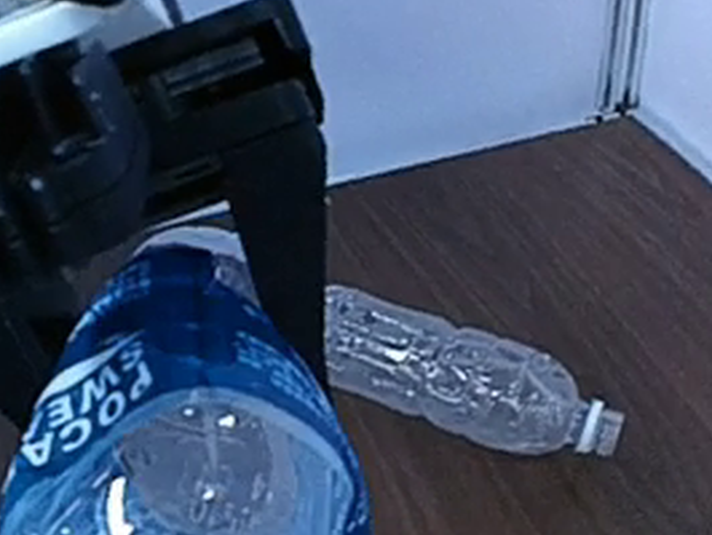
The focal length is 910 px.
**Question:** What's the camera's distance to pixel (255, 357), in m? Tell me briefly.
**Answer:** Relative to the camera, pixel (255, 357) sits at a depth of 0.133 metres.

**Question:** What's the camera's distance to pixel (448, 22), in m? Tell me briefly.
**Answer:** Relative to the camera, pixel (448, 22) sits at a depth of 0.781 metres.

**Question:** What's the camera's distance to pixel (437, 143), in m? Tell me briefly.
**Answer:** Relative to the camera, pixel (437, 143) sits at a depth of 0.852 metres.

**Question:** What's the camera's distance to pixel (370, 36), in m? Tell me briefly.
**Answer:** Relative to the camera, pixel (370, 36) sits at a depth of 0.758 metres.

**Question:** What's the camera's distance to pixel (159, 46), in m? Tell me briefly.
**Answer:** Relative to the camera, pixel (159, 46) sits at a depth of 0.174 metres.

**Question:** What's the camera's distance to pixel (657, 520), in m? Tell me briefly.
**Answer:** Relative to the camera, pixel (657, 520) sits at a depth of 0.502 metres.

